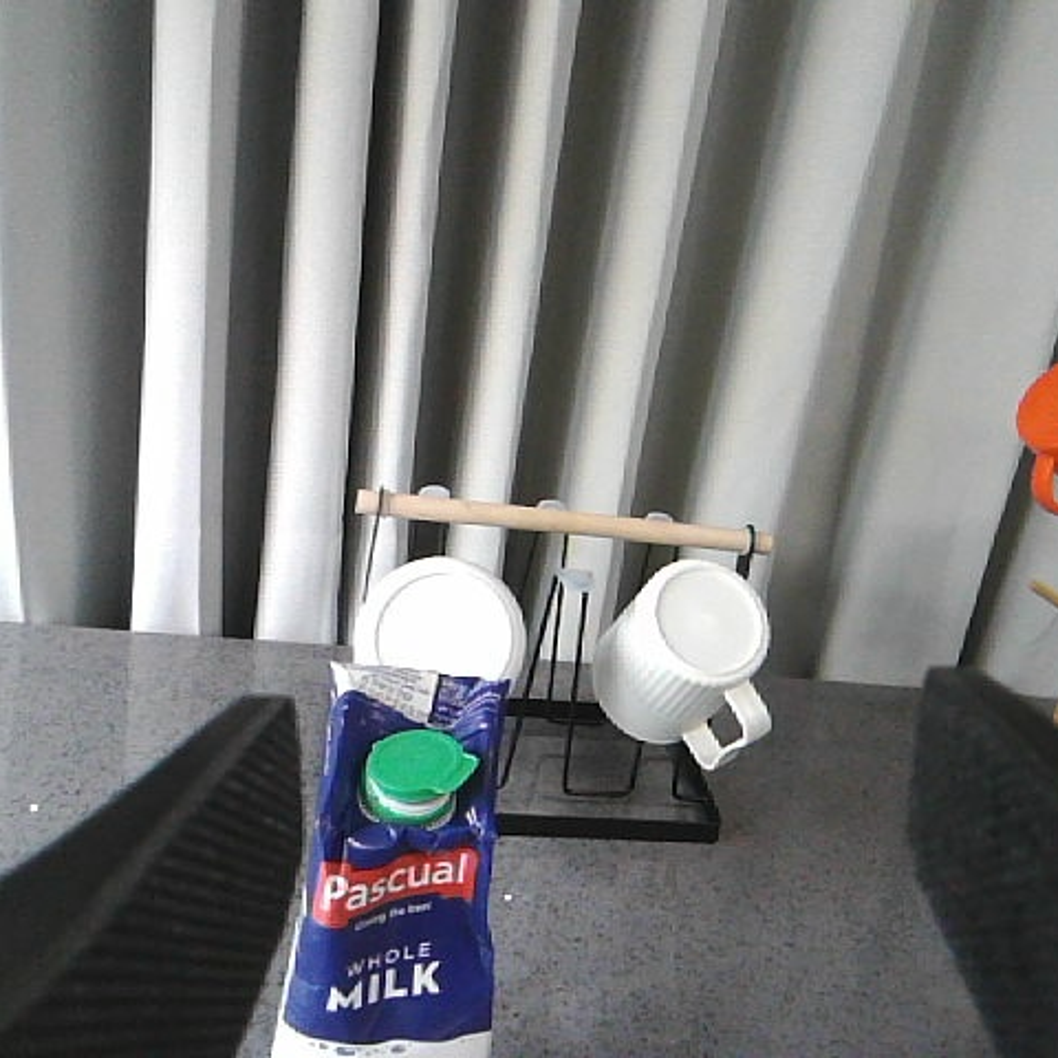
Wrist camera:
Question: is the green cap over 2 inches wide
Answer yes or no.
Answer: no

